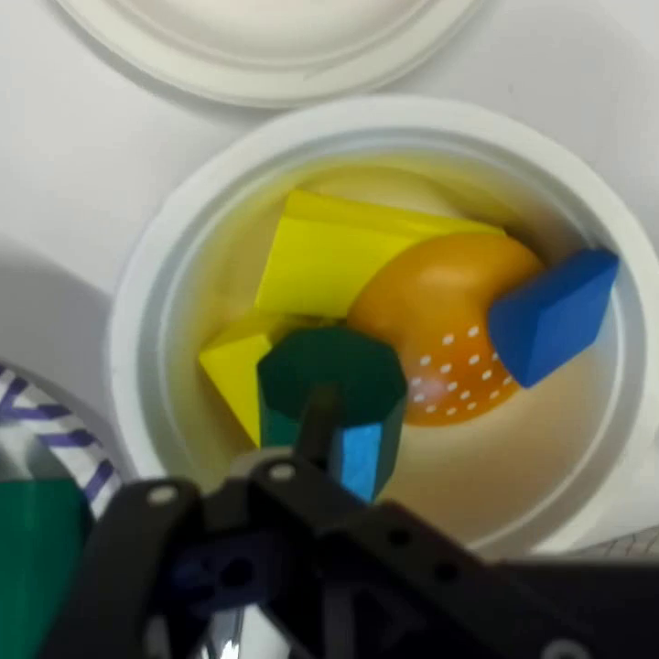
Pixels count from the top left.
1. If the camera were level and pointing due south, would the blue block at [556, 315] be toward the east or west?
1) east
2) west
2
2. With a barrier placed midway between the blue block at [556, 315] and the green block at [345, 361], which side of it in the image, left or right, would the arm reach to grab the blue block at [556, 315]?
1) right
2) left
1
